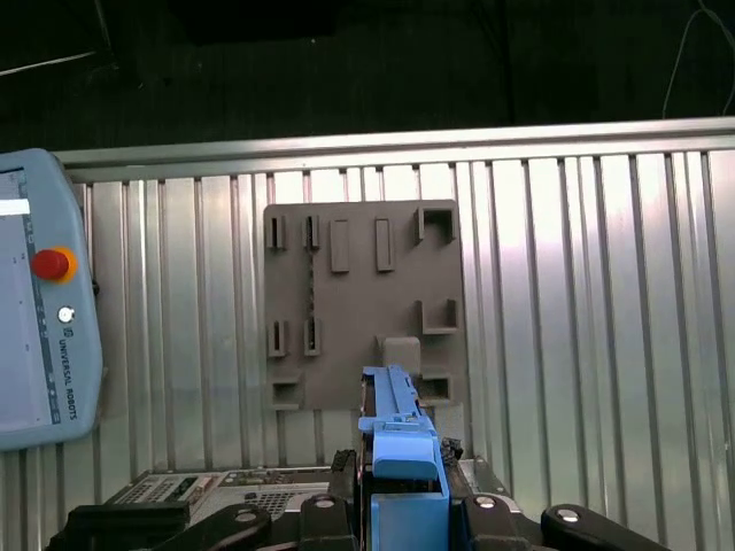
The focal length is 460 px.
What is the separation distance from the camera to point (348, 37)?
1.335 metres

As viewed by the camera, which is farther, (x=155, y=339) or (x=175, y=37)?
(x=175, y=37)

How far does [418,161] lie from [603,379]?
30.8cm

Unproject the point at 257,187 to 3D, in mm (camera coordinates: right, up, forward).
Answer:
(-119, 101, 490)

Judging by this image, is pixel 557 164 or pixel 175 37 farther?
pixel 175 37

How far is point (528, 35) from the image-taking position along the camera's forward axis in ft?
4.423

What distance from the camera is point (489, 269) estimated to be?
489 millimetres

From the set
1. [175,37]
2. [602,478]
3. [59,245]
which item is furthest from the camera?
[175,37]

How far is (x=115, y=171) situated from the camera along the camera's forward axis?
1.610 ft

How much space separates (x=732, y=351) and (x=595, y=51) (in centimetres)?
119.5

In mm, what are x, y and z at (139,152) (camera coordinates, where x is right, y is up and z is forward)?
(-248, 140, 491)

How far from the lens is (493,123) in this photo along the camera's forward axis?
132.9 cm

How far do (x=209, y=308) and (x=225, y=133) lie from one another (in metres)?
0.988

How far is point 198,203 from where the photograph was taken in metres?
0.492

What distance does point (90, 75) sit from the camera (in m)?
1.324

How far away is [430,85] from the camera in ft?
4.370

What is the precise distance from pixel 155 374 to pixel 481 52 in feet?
4.223

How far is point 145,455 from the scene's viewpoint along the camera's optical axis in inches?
18.83

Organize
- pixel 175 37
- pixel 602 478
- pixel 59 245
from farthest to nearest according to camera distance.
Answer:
1. pixel 175 37
2. pixel 602 478
3. pixel 59 245

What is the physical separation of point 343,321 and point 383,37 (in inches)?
45.34

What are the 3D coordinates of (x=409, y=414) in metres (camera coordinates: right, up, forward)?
(0.015, -0.049, 0.166)

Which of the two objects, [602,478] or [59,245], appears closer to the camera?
[59,245]

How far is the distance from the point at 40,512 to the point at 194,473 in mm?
175
